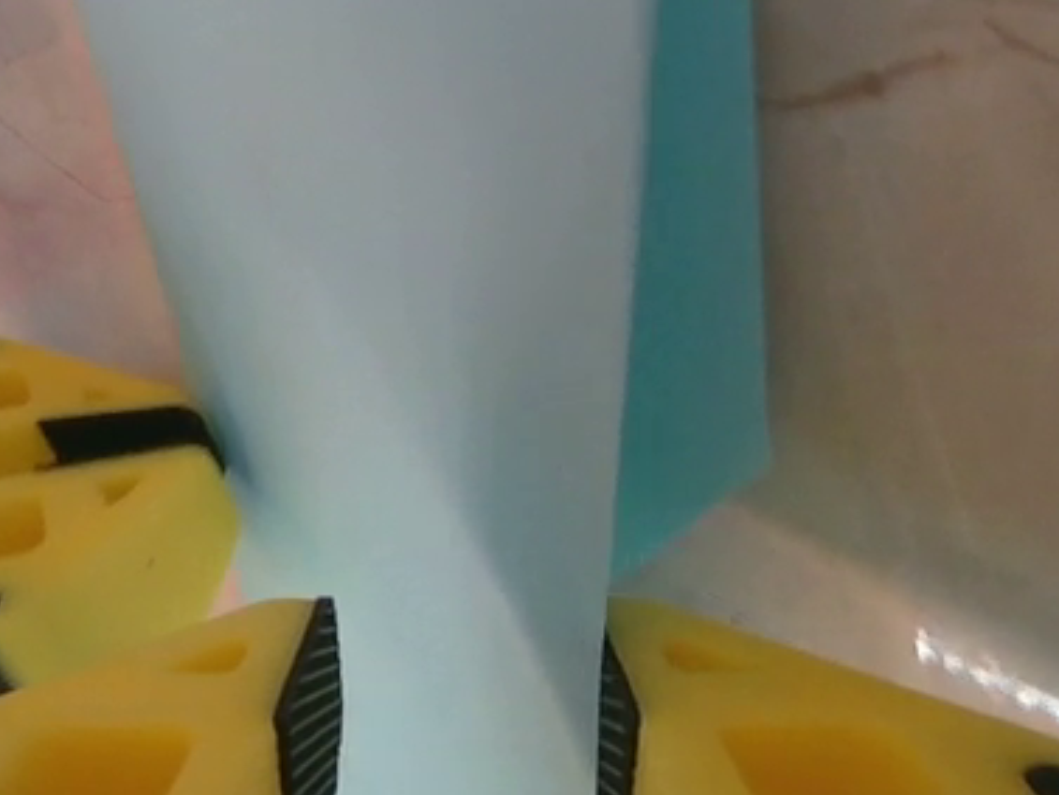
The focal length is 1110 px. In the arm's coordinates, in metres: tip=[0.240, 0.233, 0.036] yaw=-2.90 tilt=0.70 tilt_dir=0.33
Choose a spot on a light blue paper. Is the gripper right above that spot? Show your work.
Light blue paper: pixel (695, 414)
Going straight down, the gripper lands at: (618, 491)
Offset right in the image: about 0.007 m
Offset up in the image: about 0.013 m
Image right, in the arm's axes = (cos(yaw), sin(yaw)) = (cos(-2.90), sin(-2.90)) = (-0.971, -0.239)
Image up, in the arm's axes = (-sin(yaw), cos(yaw)) = (0.239, -0.971)
Move = offset right * image right + offset up * image up = 0.007 * (-0.971, -0.239) + 0.013 * (0.239, -0.971) = (-0.004, -0.014) m
Goal = tip + move = (0.240, 0.233) + (-0.004, -0.014) = (0.236, 0.219) m
Length of the move = sqrt((-0.004)^2 + (-0.014)^2) = 0.015 m
Lined up (within 0.02 m)? 0.015 < 0.02, so yes
